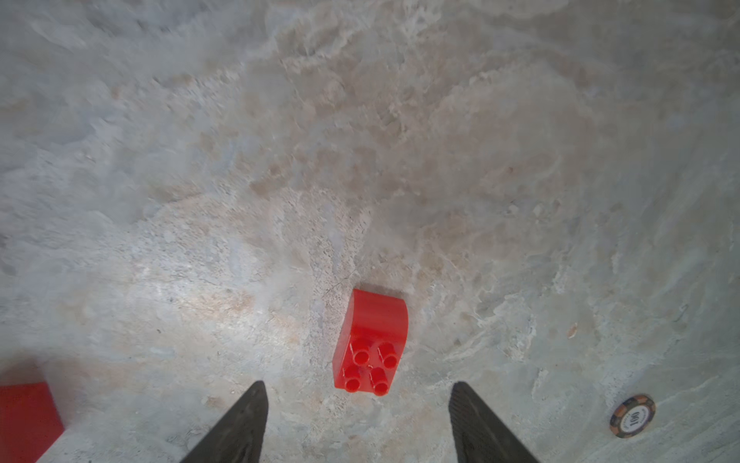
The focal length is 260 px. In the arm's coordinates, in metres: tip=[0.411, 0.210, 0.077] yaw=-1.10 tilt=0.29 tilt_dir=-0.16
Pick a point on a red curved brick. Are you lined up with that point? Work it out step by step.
Red curved brick: at (370, 340)
Going straight down, the gripper lands at: (346, 324)
Error right in the image ≈ 0.012 m
Error up in the image ≈ -0.007 m
Image right, in the arm's axes = (cos(yaw), sin(yaw)) = (cos(-1.10), sin(-1.10)) = (0.454, -0.891)
Image up, in the arm's axes = (-sin(yaw), cos(yaw)) = (0.891, 0.454)
Move = error right · image right + error up · image up = 0.012 · (0.454, -0.891) + (-0.007) · (0.891, 0.454) = (-0.001, -0.014) m
New position = tip + move = (0.411, 0.210) + (-0.001, -0.014) = (0.410, 0.196) m
Length of the move = √((-0.001)² + (-0.014)²) = 0.014 m
Lined up (within 0.02 m)? 0.014 < 0.02, so yes
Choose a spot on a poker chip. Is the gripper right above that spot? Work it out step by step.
Poker chip: at (632, 416)
Going straight down, the gripper lands at: (346, 324)
Error right in the image ≈ 0.250 m
Error up in the image ≈ -0.111 m
Image right, in the arm's axes = (cos(yaw), sin(yaw)) = (cos(-1.10), sin(-1.10)) = (0.454, -0.891)
Image up, in the arm's axes = (-sin(yaw), cos(yaw)) = (0.891, 0.454)
Move = error right · image right + error up · image up = 0.250 · (0.454, -0.891) + (-0.111) · (0.891, 0.454) = (0.015, -0.273) m
New position = tip + move = (0.411, 0.210) + (0.015, -0.273) = (0.426, -0.063) m
Length of the move = √(0.015² + (-0.273)²) = 0.273 m
Lined up (within 0.02 m)? 0.273 ≥ 0.02, so no
